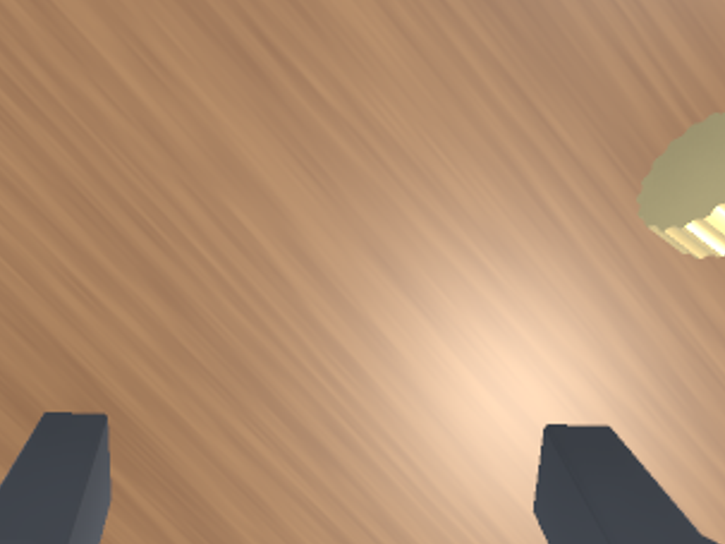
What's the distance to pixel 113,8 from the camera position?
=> Its depth is about 10.7 cm.
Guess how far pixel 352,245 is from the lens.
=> Roughly 12.4 cm from the viewpoint.
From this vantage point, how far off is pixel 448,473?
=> Pixel 448,473 sits about 14.2 cm away.
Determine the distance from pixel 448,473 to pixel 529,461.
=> Roughly 1.3 cm.
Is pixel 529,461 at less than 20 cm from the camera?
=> Yes
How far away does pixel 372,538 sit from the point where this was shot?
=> That's 14.5 cm.
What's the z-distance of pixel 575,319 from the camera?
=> That's 13.3 cm.
